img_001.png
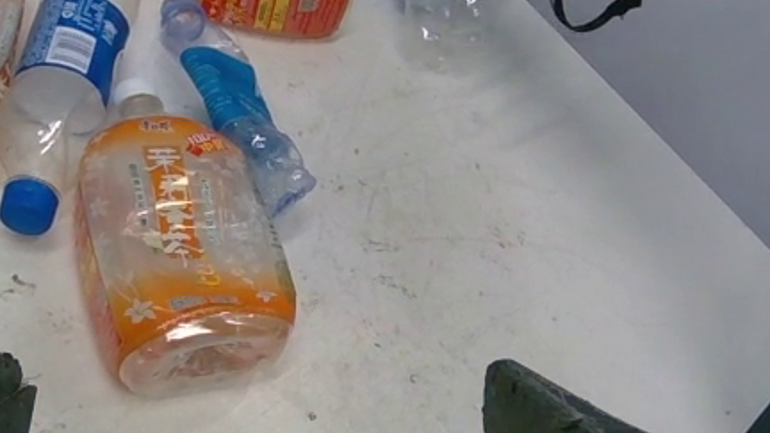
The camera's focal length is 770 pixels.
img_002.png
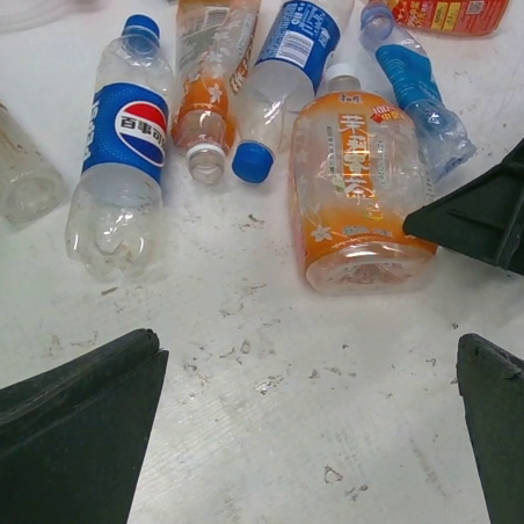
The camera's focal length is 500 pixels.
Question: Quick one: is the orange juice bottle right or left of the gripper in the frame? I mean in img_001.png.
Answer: left

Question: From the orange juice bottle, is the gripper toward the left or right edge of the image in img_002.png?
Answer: left

